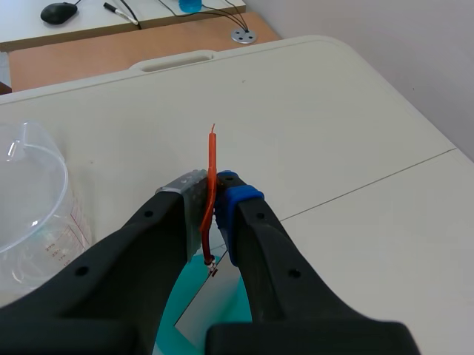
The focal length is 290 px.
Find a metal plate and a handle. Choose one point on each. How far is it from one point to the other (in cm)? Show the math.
Metal plate: pixel (244, 37), depth ≈ 81.2 cm
Handle: pixel (157, 64), depth ≈ 40.5 cm
Gap across the image ≈ 26.7 cm
Depth gap = 81.2 − 40.5 = 40.7 cm
Total distance = √(gap across the image² + depth gap²) = √(26.7² + 40.7²) = 48.7 cm
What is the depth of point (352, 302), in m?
0.249
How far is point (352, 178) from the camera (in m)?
0.318
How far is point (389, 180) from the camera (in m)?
0.321
